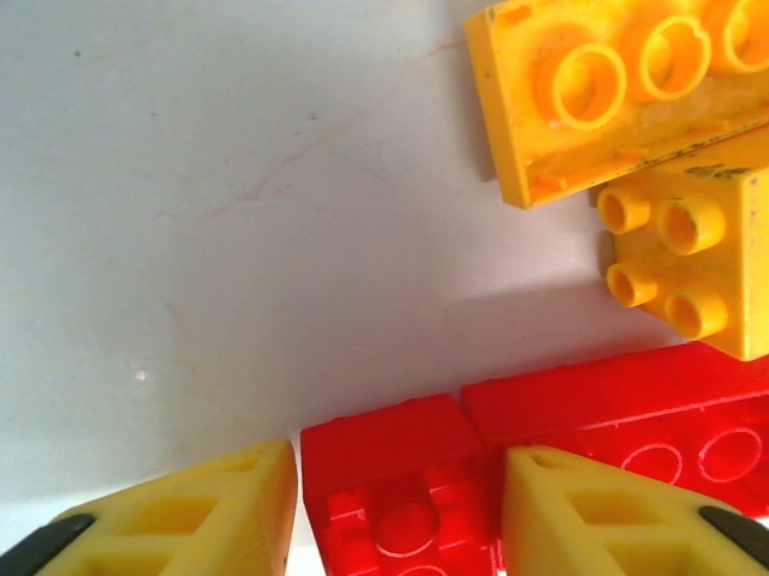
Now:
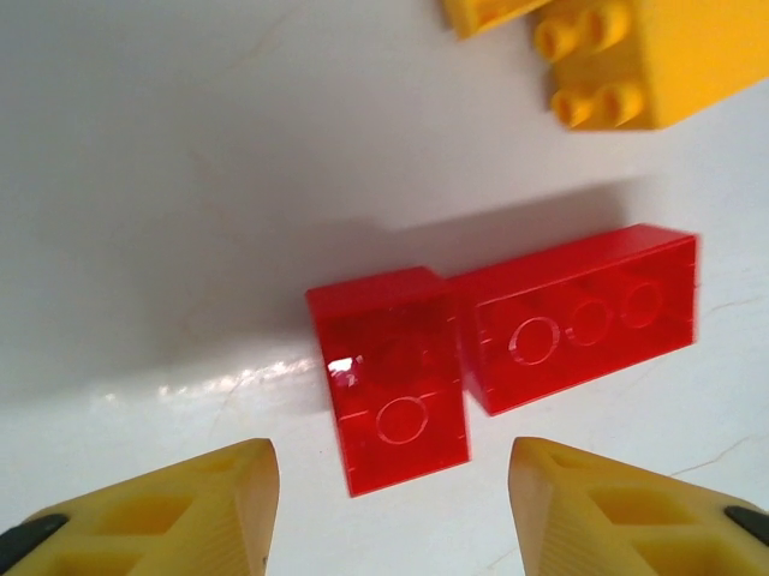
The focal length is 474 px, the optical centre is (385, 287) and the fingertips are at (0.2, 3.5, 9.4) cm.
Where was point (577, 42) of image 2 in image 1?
[649, 219]
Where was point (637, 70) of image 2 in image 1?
[728, 286]
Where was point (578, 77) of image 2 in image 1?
[644, 255]
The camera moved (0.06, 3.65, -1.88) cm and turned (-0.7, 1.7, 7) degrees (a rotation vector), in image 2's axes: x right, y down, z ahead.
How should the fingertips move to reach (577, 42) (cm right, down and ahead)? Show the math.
Match in image 1: (649, 219)
Lens distortion: small
With the camera's turn undone = (649, 219) rotated by (0.7, -1.7, -7) degrees = (621, 184)
Shift in y = 184 − 42 = 142 px
Pixels from centre = 184 − 287 = -103 px
Depth = (focal length × move down − pixels from centre × move ahead) / shift = (474 × 3.65 − (-103) × (-1.88)) / 142 = (1730.1 − 193.64) / 142 = 1536.46 / 142 = 10.8 cm
Right of the camera = (x − centre x) × depth / focal length = (577 − 385) × 10.8 / 474 = 4.4 cm
Down from the camera = (y − centre y) × depth / focal length = (42 − 287) × 10.8 / 474 = -5.6 cm
Offset = (right, down, depth) − fingertips = (4.4, -5.6, 10.8) − (0.2, 3.5, 9.4) = (4.2, -9.1, 1.4) cm
Between the fingers? no
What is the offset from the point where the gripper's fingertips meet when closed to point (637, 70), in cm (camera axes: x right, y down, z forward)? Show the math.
Match in image 1: (728, 286)
Lens distortion: small
With the camera's turn undone = (728, 286) rotated by (0.7, -1.7, -7) degrees = (704, 240)
Shift in y = 240 − 70 = 170 px
Pixels from centre = 240 − 287 = -47 px
Depth = (focal length × move down − pixels from centre × move ahead) / shift = (474 × 3.65 − (-47) × (-1.88)) / 170 = (1730.1 − 88.36) / 170 = 1641.74 / 170 = 9.7 cm
Right of the camera = (x − centre x) × depth / focal length = (637 − 385) × 9.7 / 474 = 5.2 cm
Down from the camera = (y − centre y) × depth / focal length = (70 − 287) × 9.7 / 474 = -4.4 cm
Offset = (right, down, depth) − fingertips = (5.2, -4.4, 9.7) − (0.2, 3.5, 9.4) = (5.0, -7.9, 0.3) cm
Between the fingers? no
